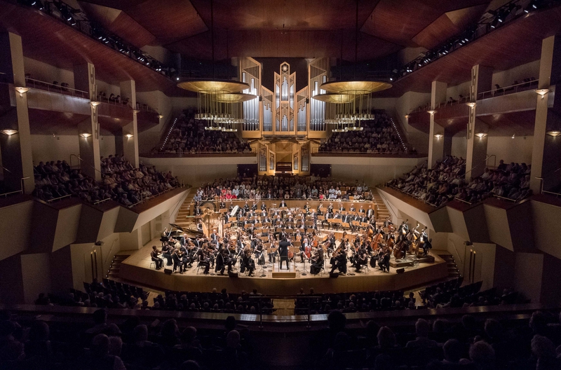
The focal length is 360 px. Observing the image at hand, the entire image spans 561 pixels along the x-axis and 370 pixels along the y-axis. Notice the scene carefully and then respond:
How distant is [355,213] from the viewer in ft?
49.3

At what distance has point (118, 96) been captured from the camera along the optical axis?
13867 millimetres

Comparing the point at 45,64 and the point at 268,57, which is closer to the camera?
the point at 45,64

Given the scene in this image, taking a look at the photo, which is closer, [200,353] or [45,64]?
[200,353]

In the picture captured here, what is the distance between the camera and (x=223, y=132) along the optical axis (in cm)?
1919

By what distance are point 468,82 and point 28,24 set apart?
48.0 feet

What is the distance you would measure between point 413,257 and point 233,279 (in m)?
5.77

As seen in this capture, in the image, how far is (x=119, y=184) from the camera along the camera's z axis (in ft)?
38.8

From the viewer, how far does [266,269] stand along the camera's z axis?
10.7 meters

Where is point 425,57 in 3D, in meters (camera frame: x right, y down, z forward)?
(5.62, -4.96, 14.05)

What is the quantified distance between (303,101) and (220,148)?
15.9 ft

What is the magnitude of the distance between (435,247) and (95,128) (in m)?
12.5

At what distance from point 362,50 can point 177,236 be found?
12.6 meters

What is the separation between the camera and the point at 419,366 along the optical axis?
9.16 ft

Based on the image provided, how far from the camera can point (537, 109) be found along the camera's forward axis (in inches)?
323

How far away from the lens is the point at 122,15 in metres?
12.0

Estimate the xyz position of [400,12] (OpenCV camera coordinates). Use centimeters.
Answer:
(415, -598, 1259)

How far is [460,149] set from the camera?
1593cm

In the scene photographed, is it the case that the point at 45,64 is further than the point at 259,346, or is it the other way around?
the point at 45,64

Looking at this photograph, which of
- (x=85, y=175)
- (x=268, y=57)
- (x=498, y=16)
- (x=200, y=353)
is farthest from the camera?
(x=268, y=57)

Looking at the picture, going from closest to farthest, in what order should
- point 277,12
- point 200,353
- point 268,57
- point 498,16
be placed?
point 200,353
point 498,16
point 277,12
point 268,57

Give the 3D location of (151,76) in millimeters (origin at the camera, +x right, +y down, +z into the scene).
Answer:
(-5379, -4529, 15141)

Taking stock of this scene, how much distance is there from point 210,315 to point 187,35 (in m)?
14.7
